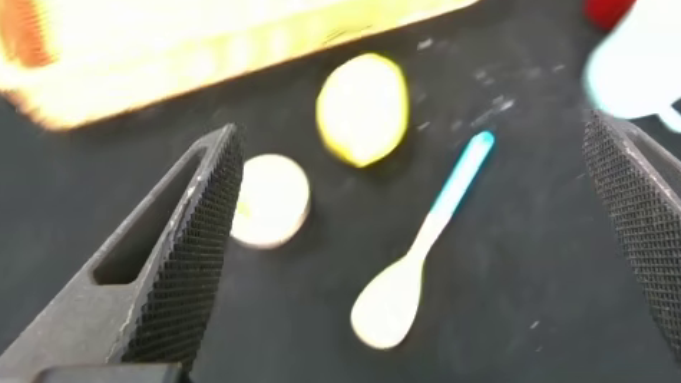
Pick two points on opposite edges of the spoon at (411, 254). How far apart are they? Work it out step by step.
Physical size ≈ 18.0 cm
Edge pixels: (367, 344), (470, 139)
Size in pixels = √((470 - 367)² + (344 - 139)²) = 229 px
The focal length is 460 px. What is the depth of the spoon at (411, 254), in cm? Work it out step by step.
Distance = focal length · physical size / size in pixels = 460 · 18.0 / 229 = 36.2 cm
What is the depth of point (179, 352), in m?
0.087
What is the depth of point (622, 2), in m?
0.410
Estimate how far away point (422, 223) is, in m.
0.362
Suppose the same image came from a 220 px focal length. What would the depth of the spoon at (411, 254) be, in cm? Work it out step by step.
Distance = focal length · physical size / size in pixels = 220 · 18.0 / 229 = 17.3 cm
